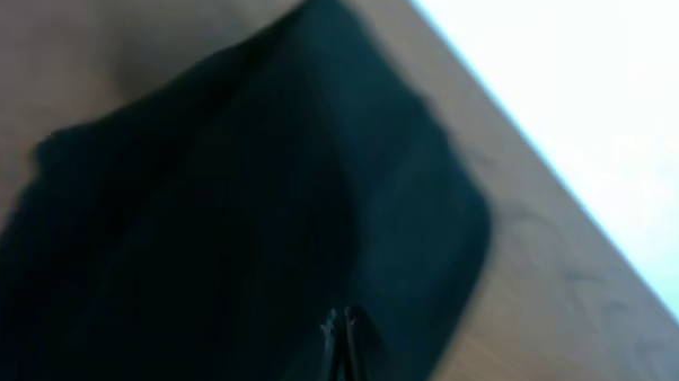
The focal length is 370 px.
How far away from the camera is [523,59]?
11.78 inches

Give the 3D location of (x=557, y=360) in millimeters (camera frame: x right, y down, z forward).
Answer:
(191, 149, 314)

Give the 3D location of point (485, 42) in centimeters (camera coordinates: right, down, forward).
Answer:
(12.0, -12.2, 30.0)

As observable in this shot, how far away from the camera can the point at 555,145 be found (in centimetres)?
36.0

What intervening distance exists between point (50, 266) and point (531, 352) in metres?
0.324

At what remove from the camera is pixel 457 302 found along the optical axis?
0.824 feet

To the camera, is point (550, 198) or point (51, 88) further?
point (550, 198)

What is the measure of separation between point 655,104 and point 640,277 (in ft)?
1.005

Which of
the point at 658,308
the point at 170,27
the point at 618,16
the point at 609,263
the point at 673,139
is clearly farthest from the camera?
the point at 658,308

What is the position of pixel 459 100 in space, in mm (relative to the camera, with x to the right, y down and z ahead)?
(98, -73, 299)

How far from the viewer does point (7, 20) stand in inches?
5.17

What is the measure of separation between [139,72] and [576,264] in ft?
1.363

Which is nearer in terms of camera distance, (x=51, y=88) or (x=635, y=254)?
(x=51, y=88)

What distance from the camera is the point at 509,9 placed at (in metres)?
0.271

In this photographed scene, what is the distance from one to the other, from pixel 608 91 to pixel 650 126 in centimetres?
5.3

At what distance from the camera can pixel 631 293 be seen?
0.449 meters

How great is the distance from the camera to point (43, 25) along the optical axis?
137mm

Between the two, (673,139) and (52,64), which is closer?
(52,64)

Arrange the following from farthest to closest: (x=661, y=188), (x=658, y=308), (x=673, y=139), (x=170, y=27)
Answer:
1. (x=658, y=308)
2. (x=661, y=188)
3. (x=673, y=139)
4. (x=170, y=27)

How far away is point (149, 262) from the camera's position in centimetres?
15.2

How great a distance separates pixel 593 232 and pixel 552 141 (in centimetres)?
14.1

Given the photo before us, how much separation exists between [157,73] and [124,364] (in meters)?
0.120

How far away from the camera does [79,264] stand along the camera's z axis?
0.448ft
